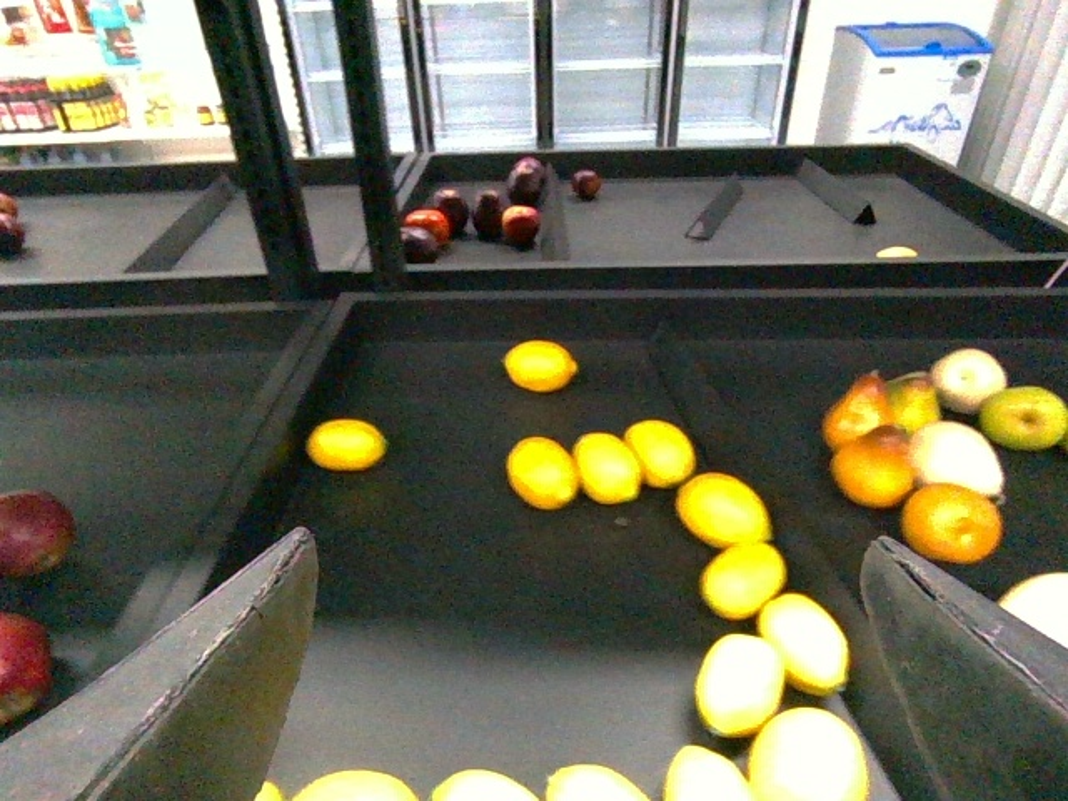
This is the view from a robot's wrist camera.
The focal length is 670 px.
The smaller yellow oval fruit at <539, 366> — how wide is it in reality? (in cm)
I'd estimate 6.6 cm.

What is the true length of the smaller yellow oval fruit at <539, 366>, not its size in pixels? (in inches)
Estimated 3.8 in.

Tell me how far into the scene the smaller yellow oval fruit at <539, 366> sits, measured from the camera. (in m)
Roughly 0.867 m.

